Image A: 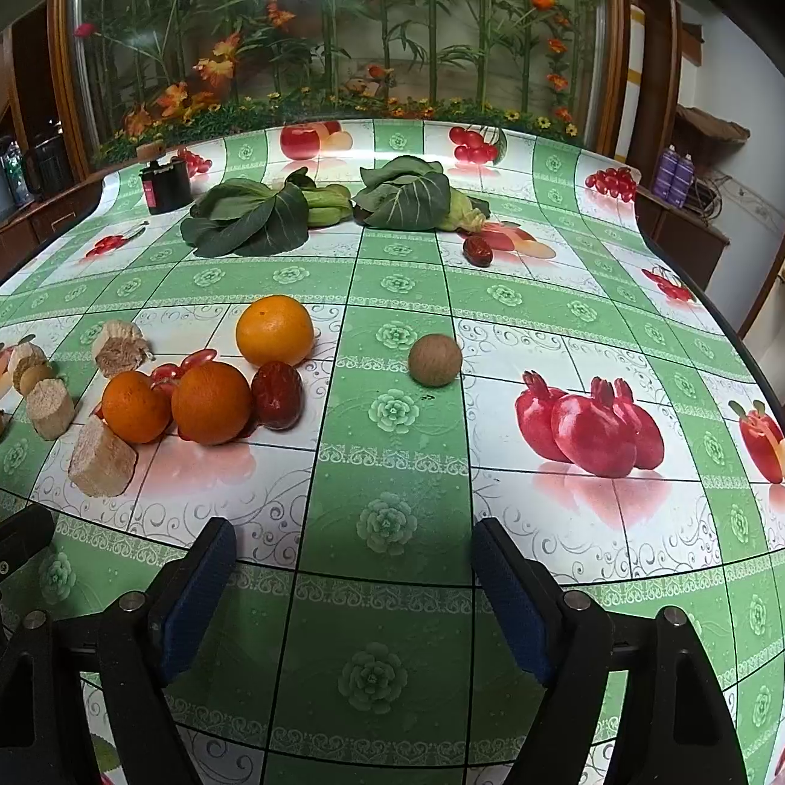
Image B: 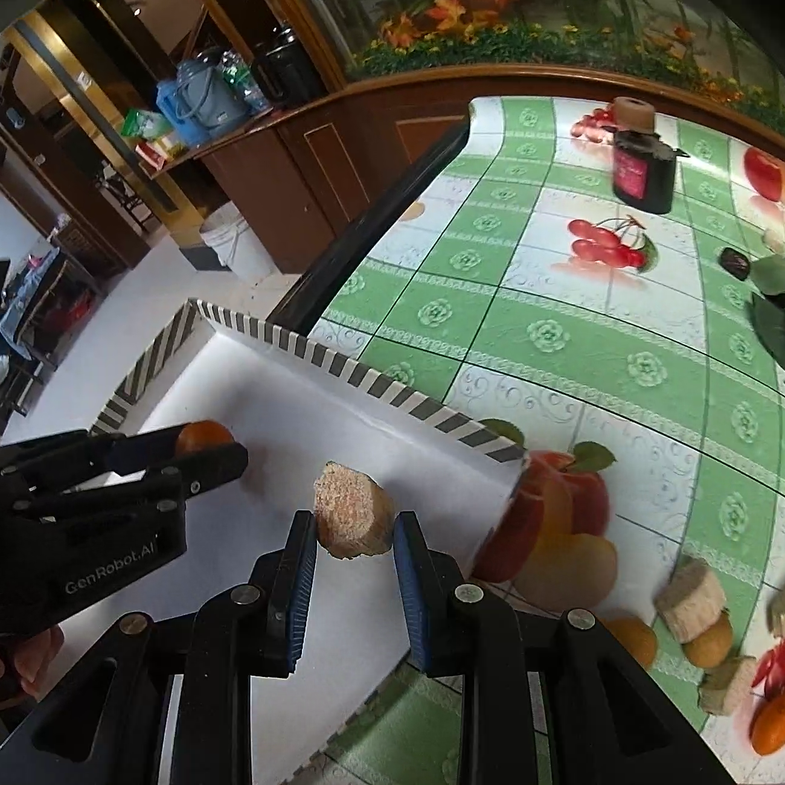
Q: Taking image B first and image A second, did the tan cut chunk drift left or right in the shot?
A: left
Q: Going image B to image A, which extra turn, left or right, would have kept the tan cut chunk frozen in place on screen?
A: left
